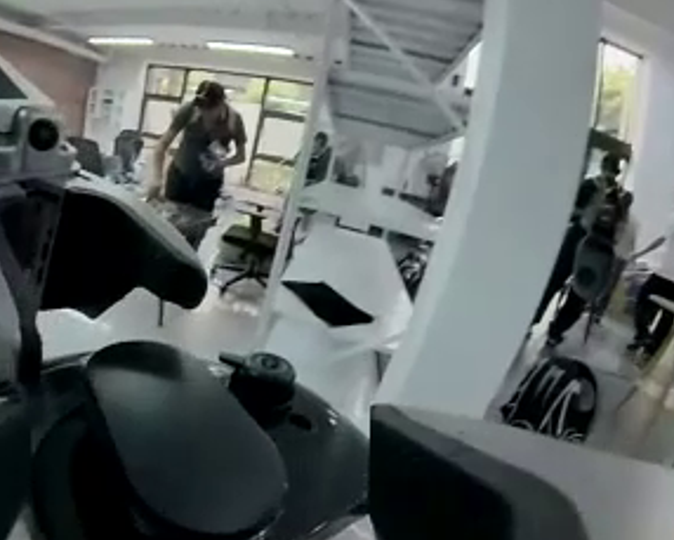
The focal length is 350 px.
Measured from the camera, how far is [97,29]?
11.921 ft

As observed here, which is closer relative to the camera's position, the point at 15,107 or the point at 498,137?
the point at 15,107

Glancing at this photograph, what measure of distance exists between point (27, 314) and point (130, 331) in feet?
6.615

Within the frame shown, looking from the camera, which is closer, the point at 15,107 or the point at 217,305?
the point at 15,107

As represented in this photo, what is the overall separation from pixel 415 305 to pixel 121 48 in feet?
18.721

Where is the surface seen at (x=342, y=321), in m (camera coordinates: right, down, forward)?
(0.024, 0.184, 1.316)

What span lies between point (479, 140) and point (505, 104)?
10.5 cm

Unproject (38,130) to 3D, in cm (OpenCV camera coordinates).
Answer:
(-14.8, -7.3, 12.9)

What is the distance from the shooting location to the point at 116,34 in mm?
3749

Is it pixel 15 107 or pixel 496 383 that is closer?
pixel 15 107

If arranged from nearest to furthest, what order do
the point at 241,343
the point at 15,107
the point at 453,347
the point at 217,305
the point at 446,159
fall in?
the point at 15,107 → the point at 453,347 → the point at 241,343 → the point at 217,305 → the point at 446,159

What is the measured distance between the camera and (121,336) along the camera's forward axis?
1707 mm

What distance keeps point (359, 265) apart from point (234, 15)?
3.809 m

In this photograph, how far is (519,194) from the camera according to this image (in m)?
0.845

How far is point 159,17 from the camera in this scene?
366.1cm

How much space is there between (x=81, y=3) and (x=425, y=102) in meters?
5.108

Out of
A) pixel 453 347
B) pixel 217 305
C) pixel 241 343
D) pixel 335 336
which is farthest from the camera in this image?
pixel 217 305

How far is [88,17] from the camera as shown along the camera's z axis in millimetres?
3504

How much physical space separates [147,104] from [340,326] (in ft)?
16.563

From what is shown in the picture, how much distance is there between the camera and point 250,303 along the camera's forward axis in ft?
8.818

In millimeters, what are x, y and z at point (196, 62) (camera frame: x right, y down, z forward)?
(-1899, -3132, 4497)

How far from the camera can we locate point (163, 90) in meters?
4.483

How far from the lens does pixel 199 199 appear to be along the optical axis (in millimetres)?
2323
